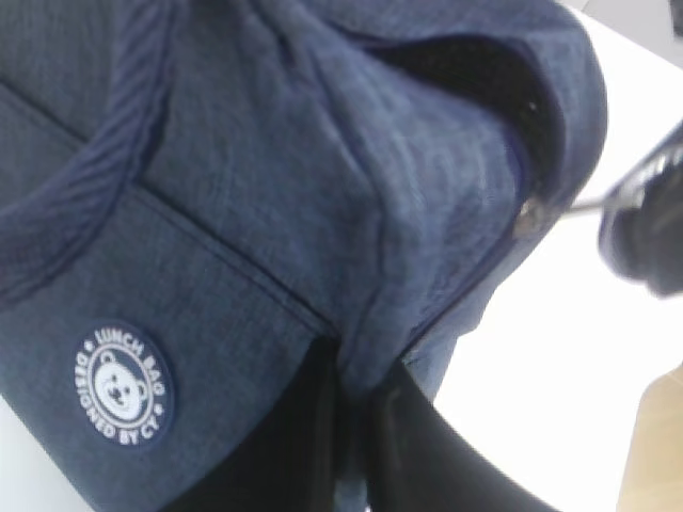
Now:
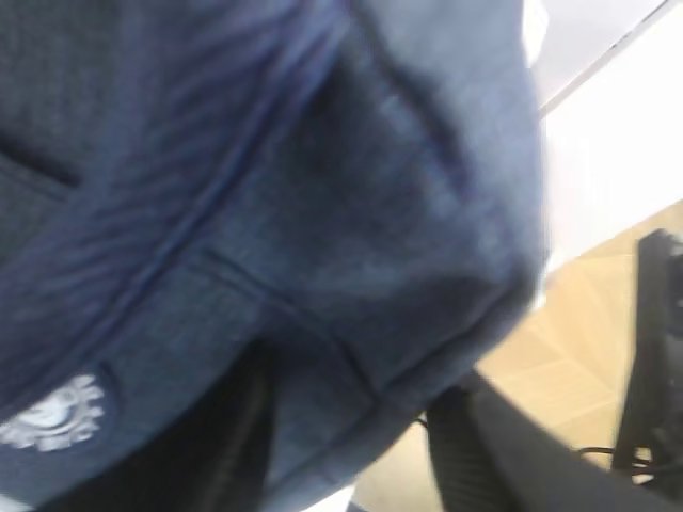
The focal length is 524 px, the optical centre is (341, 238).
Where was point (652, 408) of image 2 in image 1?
out of view
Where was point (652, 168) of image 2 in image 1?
out of view
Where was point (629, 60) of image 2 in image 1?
out of view
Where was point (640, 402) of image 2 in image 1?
out of view
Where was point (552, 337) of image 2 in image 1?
out of view
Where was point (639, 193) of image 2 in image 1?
out of view
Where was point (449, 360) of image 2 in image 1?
on the gripper
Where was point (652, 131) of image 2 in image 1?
out of view
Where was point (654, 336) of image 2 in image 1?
out of view
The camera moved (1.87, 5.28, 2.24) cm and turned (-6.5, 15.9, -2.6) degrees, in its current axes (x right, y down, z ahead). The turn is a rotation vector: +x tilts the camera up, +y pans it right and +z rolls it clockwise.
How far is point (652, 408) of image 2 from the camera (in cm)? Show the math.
Match in image 1: out of view, so can't triangulate
Depth by eye ≈ 35.6 cm
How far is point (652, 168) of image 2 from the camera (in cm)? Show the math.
Match in image 1: out of view, so can't triangulate
Depth by eye ≈ 108.5 cm
